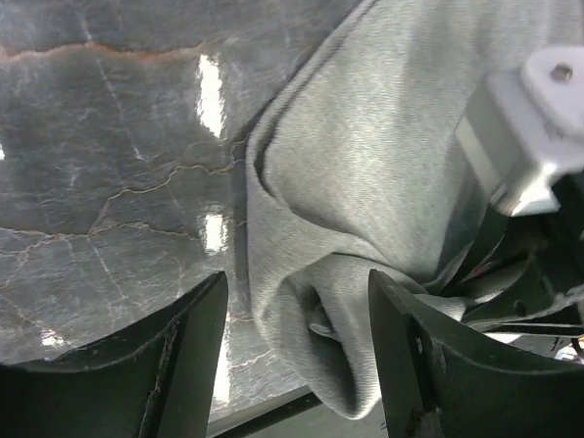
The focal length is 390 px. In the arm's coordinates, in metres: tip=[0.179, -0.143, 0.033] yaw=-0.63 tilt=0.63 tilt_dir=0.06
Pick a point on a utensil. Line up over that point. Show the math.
Utensil: pixel (322, 329)
Where the gripper would land: (275, 258)
Error right in the image ≈ 0.023 m
Error up in the image ≈ -0.049 m
Image right, in the arm's axes = (cos(yaw), sin(yaw)) = (cos(-0.63), sin(-0.63)) = (0.808, -0.589)
Image up, in the arm's axes = (-sin(yaw), cos(yaw)) = (0.589, 0.808)
Move = error right · image right + error up · image up = 0.023 · (0.808, -0.589) + (-0.049) · (0.589, 0.808) = (-0.010, -0.053) m
Goal = tip + move = (0.179, -0.143) + (-0.010, -0.053) = (0.169, -0.196) m
Length of the move = √((-0.010)² + (-0.053)²) = 0.054 m
Lined up before the move (within 0.02 m)? 0.054 ≥ 0.02, so no
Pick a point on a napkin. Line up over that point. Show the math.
Napkin: pixel (374, 173)
Where the gripper would land: (275, 258)
Error right in the image ≈ 0.058 m
Error up in the image ≈ 0.025 m
Image right, in the arm's axes = (cos(yaw), sin(yaw)) = (cos(-0.63), sin(-0.63)) = (0.808, -0.589)
Image up, in the arm's axes = (-sin(yaw), cos(yaw)) = (0.589, 0.808)
Move = error right · image right + error up · image up = 0.058 · (0.808, -0.589) + 0.025 · (0.589, 0.808) = (0.062, -0.014) m
Goal = tip + move = (0.179, -0.143) + (0.062, -0.014) = (0.241, -0.157) m
Length of the move = √(0.062² + (-0.014)²) = 0.064 m
Lined up before the move (within 0.02 m)? 0.064 ≥ 0.02, so no
